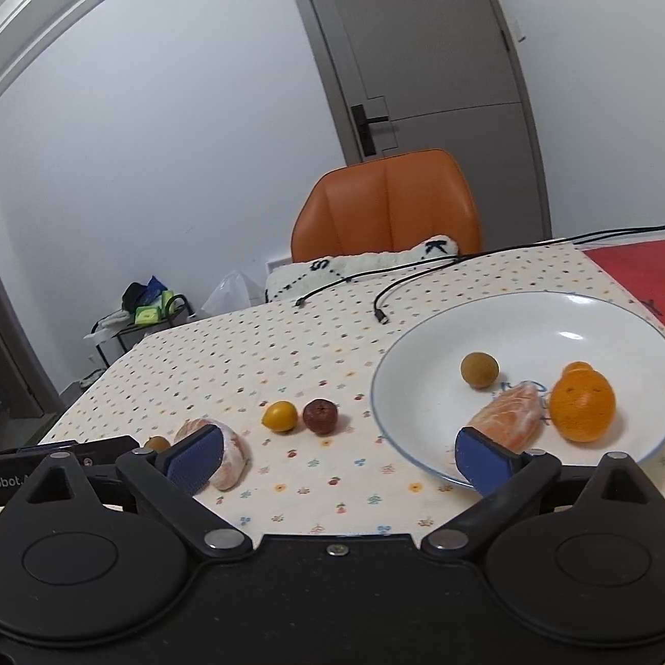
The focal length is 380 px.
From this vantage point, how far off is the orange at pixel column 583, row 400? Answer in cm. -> 17.5 cm
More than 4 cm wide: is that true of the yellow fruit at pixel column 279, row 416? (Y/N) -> N
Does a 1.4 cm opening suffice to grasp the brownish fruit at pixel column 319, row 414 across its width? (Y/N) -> N
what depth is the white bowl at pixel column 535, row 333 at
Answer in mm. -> 281 mm
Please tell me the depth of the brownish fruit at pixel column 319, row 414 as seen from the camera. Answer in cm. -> 27.2 cm
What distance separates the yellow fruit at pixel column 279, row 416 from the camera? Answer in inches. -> 11.2 in
